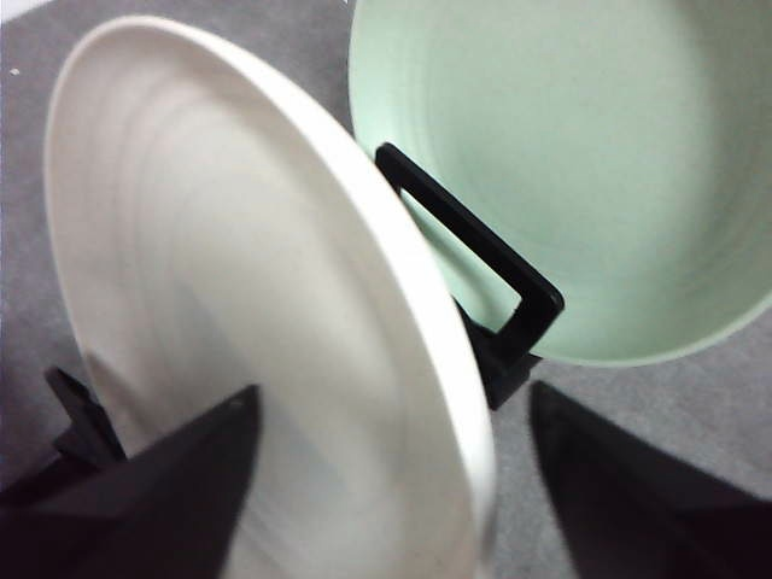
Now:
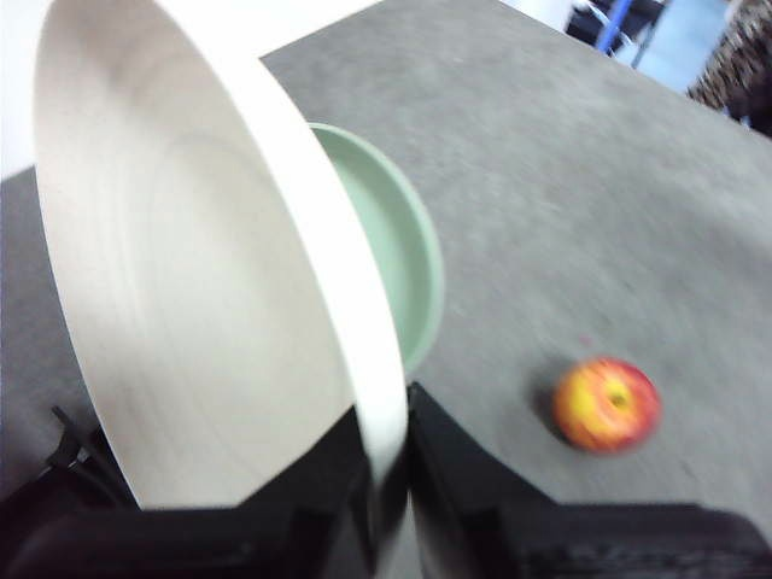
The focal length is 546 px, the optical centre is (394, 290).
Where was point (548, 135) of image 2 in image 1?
out of view
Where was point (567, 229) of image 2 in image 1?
out of view
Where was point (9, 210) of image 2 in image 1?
[38, 54]
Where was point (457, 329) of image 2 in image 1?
hidden
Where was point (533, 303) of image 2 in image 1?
out of view
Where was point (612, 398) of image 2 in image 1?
out of view
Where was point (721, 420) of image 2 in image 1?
out of view
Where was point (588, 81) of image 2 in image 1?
out of view
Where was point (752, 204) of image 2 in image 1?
out of view
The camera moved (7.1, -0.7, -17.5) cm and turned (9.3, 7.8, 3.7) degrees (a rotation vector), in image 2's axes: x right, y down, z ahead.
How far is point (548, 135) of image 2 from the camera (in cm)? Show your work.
In image 1: out of view, so can't triangulate
Depth ≈ 68.8 cm
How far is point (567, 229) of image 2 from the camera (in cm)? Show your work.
In image 1: out of view, so can't triangulate
Depth ≈ 59.6 cm
